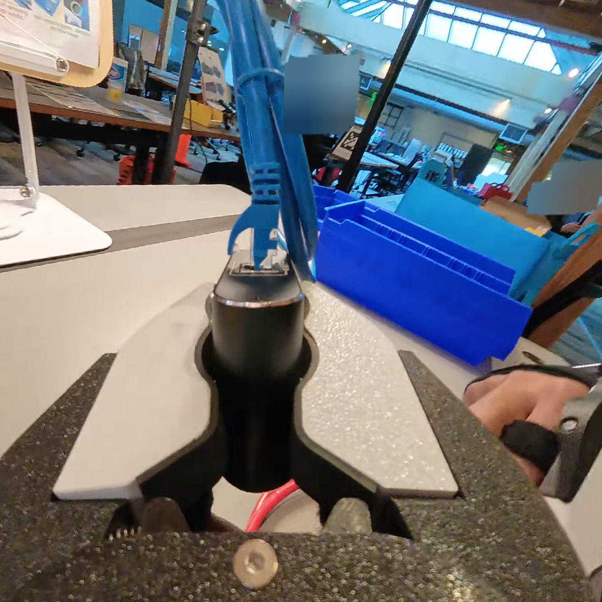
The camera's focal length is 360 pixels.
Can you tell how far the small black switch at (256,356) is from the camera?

8.3cm.

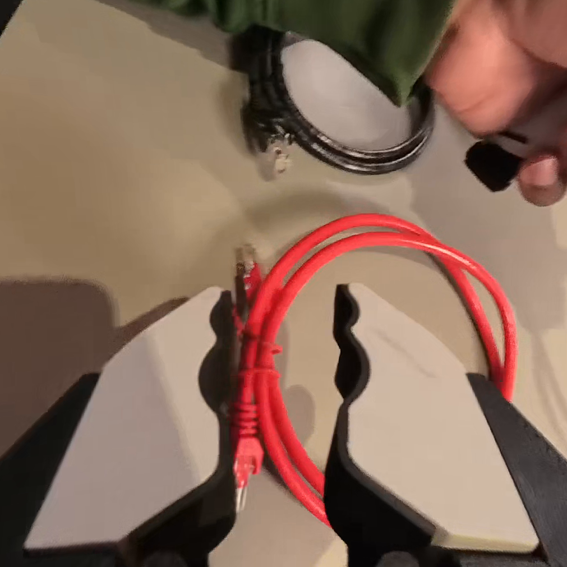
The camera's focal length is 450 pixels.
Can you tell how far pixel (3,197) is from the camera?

17.6cm.

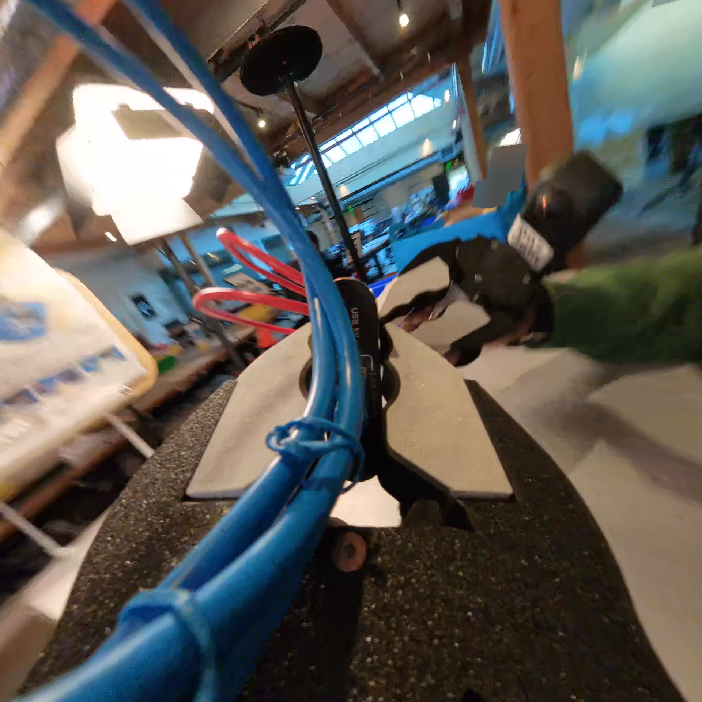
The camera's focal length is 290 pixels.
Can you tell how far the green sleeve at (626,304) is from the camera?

28.5cm.

